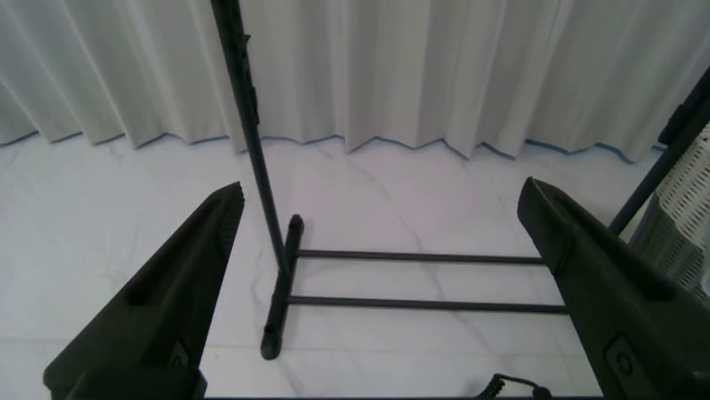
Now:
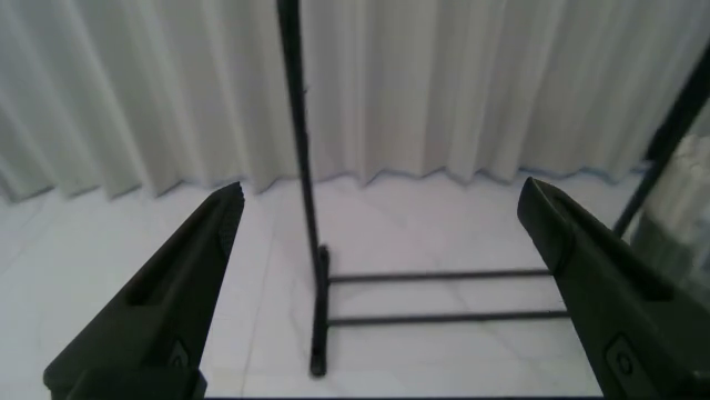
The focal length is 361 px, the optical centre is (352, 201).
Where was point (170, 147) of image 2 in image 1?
[148, 100]
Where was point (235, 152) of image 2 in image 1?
[217, 109]
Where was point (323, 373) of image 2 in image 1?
[275, 354]
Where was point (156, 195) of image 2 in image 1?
[136, 146]
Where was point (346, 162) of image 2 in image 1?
[334, 125]
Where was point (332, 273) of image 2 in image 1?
[302, 246]
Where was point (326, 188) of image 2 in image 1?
[310, 152]
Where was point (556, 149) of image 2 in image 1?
[569, 123]
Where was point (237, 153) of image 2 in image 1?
[219, 111]
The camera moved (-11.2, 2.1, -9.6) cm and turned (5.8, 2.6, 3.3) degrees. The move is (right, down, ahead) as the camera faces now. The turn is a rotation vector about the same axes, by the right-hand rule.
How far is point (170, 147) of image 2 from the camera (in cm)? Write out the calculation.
Match in image 1: (148, 100)
Lens distortion: small
With the camera's turn undone = (148, 100) rotated by (-5.8, -2.6, -3.3) degrees = (126, 149)
Disparity in x = 126 − 170 = -44 px
Pixels from centre = 126 − 352 = -226 px
Depth = (focal length × move right − pixels from centre × move ahead) ÷ disparity = (361 × (-11.2) − (-226) × (-9.6)) ÷ (-44) = (-4043.2 − 2169.6) ÷ (-44) = -6212.8 ÷ (-44) = 141.2 cm
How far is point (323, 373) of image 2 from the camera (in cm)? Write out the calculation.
Match in image 1: (275, 354)
Lens distortion: small
With the camera's turn undone = (275, 354) rotated by (-5.8, -2.6, -3.3) degrees = (264, 406)
Disparity in x = 264 − 323 = -59 px
Pixels from centre = 264 − 352 = -88 px
Depth = (focal length × move right − pixels from centre × move ahead) ÷ disparity = (361 × (-11.2) − (-88) × (-9.6)) ÷ (-59) = (-4043.2 − 844.8) ÷ (-59) = -4888 ÷ (-59) = 82.8 cm
